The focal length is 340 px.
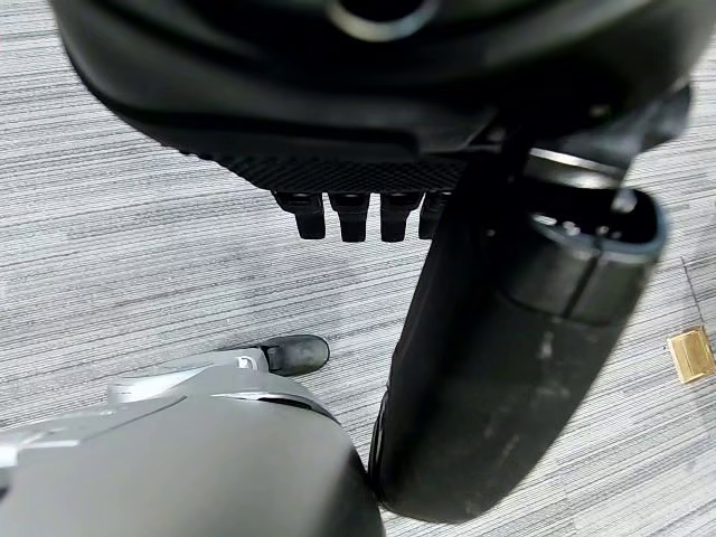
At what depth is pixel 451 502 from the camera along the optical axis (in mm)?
71

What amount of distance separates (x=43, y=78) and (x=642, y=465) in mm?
1327

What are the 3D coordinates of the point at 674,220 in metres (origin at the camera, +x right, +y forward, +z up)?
(0.717, 0.822, 0.147)

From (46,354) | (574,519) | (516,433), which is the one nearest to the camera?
(516,433)

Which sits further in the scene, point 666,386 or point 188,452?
point 666,386

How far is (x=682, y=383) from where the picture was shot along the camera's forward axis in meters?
0.751

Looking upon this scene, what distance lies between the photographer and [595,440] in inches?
26.79

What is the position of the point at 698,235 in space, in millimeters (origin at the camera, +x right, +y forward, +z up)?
(790, 834, 113)

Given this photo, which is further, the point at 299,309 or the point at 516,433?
the point at 299,309

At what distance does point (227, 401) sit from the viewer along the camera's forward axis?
10.7cm

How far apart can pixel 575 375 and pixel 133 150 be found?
72.2 cm

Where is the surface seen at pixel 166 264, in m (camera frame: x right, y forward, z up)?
(-0.346, 0.556, 0.028)

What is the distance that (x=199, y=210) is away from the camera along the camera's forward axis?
1.904 ft

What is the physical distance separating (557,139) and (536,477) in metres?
0.760

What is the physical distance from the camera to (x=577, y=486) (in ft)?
2.154

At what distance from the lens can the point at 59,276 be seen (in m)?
0.521

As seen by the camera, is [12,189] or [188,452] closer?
[188,452]

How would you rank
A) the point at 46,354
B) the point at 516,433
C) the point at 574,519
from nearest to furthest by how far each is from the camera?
the point at 516,433, the point at 46,354, the point at 574,519

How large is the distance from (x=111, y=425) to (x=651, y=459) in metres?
0.952

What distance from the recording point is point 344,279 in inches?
24.29

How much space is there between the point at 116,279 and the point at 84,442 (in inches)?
23.42

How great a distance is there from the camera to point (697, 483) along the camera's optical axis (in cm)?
71.9

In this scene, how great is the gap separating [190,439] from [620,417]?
866 millimetres
